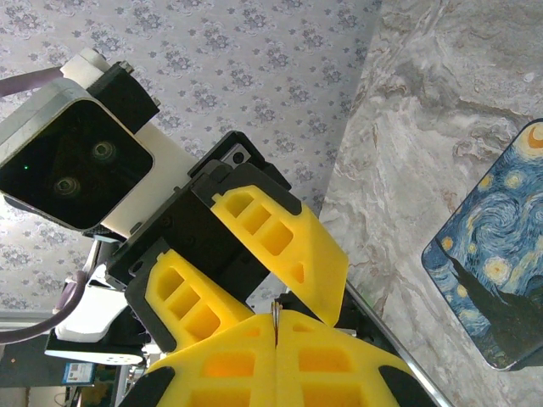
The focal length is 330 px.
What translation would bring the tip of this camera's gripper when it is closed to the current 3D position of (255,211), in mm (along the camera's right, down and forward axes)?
(-8, -32, 35)

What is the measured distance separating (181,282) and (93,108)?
0.073m

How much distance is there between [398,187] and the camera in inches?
20.39

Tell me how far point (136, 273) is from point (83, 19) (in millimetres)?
635

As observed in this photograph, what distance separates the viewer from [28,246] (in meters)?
0.686

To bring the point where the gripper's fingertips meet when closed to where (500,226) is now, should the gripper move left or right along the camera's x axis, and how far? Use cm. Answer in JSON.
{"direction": "right", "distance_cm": 19.2}

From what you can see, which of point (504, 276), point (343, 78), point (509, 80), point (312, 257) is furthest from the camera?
point (343, 78)

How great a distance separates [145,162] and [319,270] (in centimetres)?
8.7

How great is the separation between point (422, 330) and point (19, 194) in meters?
0.460

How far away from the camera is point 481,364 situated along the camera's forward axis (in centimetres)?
35.3

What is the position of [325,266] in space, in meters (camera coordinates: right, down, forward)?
(0.018, 0.021, 0.113)

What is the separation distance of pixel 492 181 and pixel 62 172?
0.320 metres

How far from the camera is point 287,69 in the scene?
2.314 feet

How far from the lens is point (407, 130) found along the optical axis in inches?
20.38

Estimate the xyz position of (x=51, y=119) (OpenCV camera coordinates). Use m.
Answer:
(-0.074, -0.028, 0.110)

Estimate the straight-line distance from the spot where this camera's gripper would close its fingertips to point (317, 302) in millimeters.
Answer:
16

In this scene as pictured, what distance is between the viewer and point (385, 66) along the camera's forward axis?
0.596m

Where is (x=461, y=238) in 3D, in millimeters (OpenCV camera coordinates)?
(179, 33, 312)

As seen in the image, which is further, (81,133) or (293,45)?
(293,45)

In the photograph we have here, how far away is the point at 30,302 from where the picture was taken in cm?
72.7

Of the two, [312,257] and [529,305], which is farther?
[529,305]

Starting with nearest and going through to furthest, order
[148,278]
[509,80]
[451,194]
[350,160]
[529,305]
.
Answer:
1. [148,278]
2. [529,305]
3. [509,80]
4. [451,194]
5. [350,160]

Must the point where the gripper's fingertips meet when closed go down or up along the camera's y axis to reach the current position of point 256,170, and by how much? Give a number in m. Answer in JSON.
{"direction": "up", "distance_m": 0.050}

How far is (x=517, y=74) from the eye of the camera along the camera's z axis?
0.361m

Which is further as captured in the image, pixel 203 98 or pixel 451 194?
pixel 203 98

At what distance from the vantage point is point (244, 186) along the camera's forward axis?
0.447ft

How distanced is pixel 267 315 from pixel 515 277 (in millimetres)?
263
